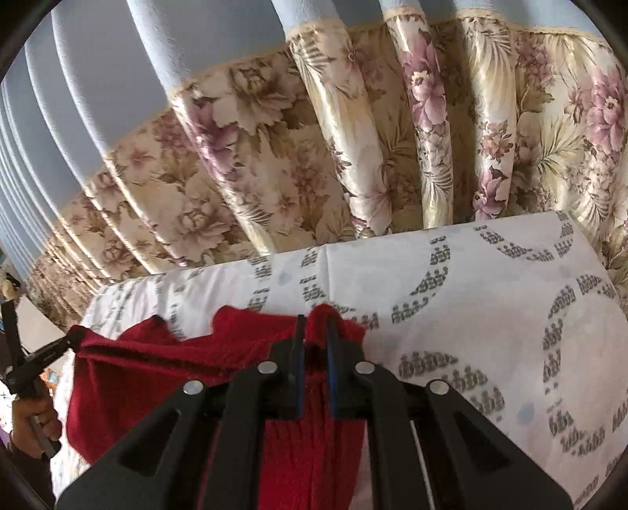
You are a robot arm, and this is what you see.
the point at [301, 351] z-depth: 8.8 centimetres.
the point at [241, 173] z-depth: 32.8 centimetres.
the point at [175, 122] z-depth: 35.0 centimetres.
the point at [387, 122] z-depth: 33.9 centimetres.
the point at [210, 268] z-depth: 34.4 centimetres.
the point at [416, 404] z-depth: 6.3 centimetres.
